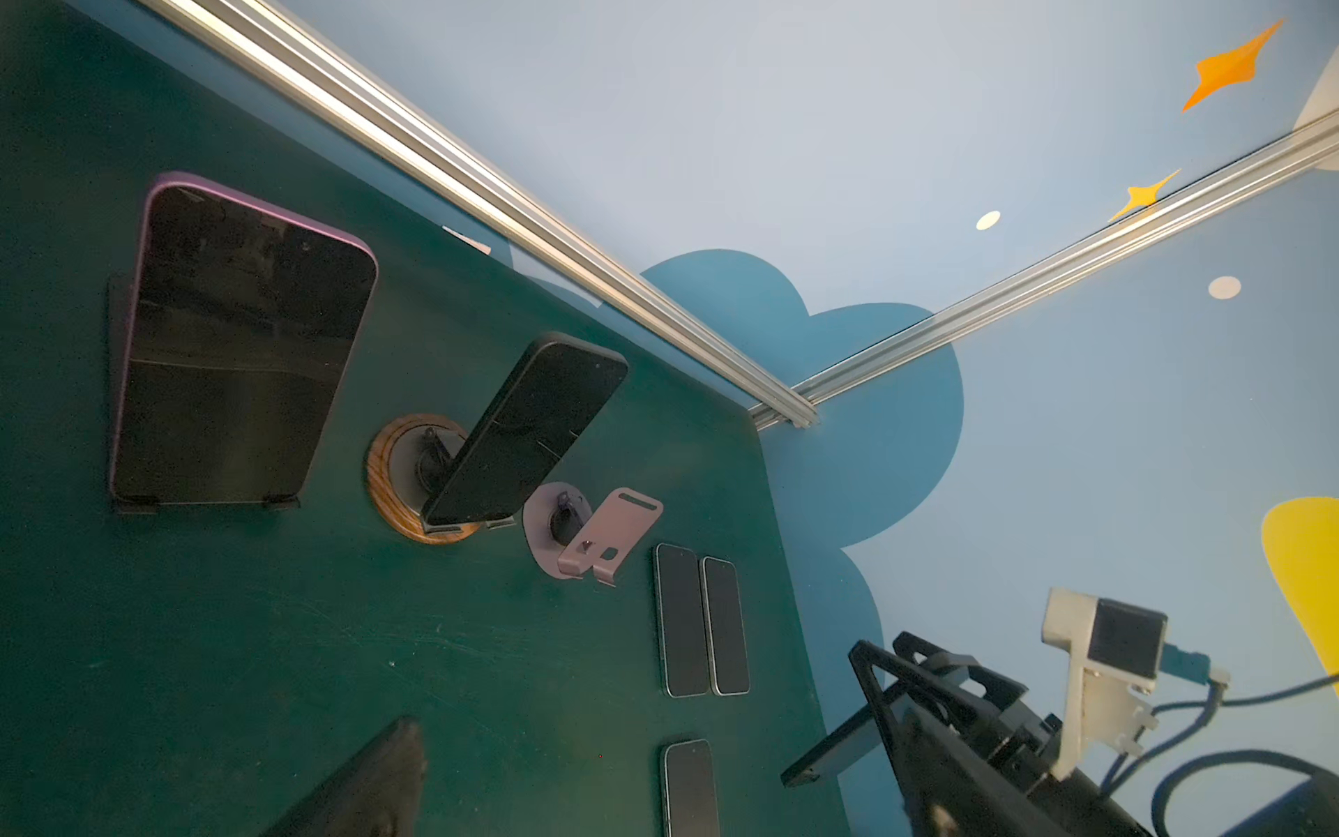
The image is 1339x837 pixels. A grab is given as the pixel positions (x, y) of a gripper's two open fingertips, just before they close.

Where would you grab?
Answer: [[510, 315], [585, 440]]

